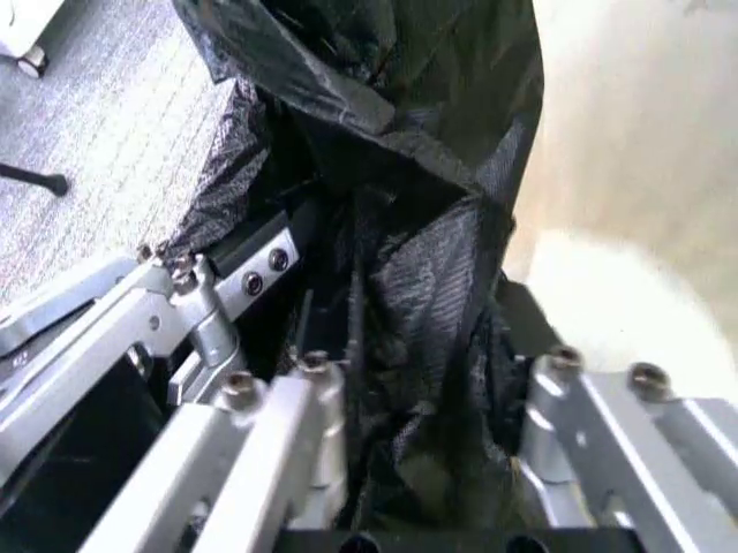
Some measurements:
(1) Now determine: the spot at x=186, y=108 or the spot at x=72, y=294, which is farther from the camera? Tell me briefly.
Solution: I'd go with the spot at x=186, y=108.
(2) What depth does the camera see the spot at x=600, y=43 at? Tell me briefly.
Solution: Close to 41.7 centimeters.
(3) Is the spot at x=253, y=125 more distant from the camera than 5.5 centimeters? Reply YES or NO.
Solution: YES
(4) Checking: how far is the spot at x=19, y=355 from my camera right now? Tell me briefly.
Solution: It's roughly 10.2 centimeters from the lens.
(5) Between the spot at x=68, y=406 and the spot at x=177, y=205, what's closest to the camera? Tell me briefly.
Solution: It's the spot at x=68, y=406.
